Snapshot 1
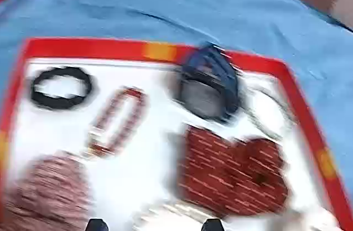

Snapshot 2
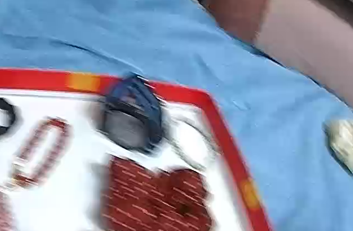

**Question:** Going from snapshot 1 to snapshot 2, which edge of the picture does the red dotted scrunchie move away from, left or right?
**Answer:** Right.

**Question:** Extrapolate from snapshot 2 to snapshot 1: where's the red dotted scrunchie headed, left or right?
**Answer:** Right.

